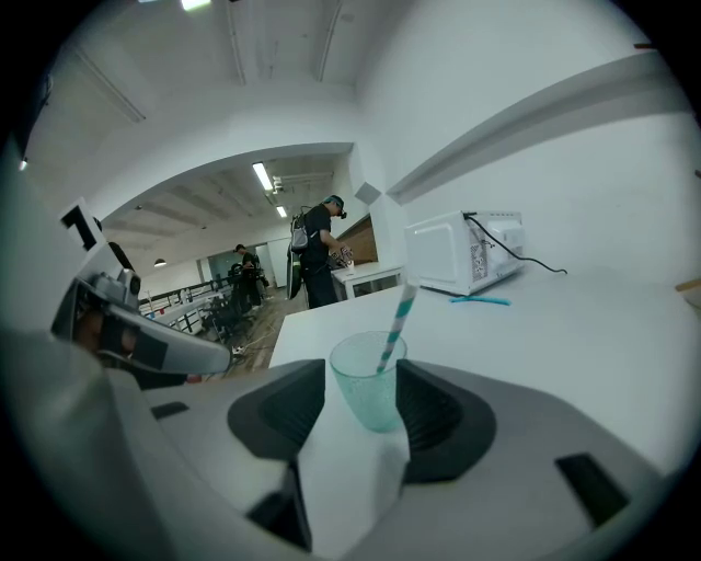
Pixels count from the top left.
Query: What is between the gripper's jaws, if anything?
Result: A translucent light green cup is between the gripper's jaws.
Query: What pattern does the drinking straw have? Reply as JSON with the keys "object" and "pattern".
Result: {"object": "straw", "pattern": "stripes"}
Query: Identify the one closer to the camera: pixel <260, 144> or pixel <230, 309>.
Result: pixel <260, 144>
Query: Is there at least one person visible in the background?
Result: Yes, there are people in dark clothes in the background.
Query: Now determine: the cup at <370, 384> or pixel <233, 191>, which is farther from the camera?
Result: pixel <233, 191>
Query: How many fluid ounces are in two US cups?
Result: Two US cups contain 16 US fluid ounces.
